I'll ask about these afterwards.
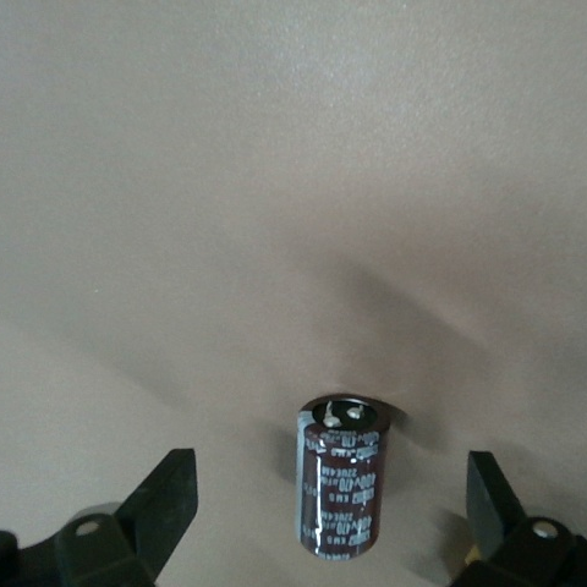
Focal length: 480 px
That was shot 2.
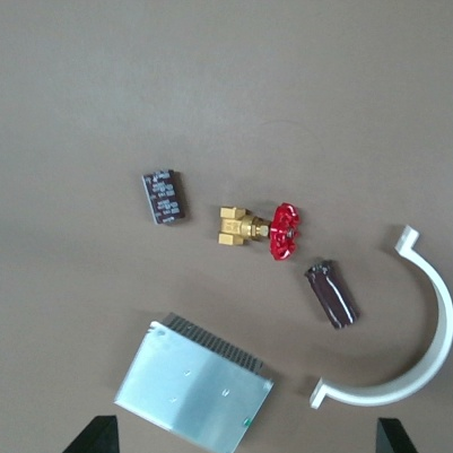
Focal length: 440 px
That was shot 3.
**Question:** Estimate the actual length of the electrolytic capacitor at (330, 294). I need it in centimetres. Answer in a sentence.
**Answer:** It's about 6.8 centimetres long.

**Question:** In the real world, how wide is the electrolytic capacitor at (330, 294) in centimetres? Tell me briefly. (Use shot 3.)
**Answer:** Maybe 3.0 centimetres.

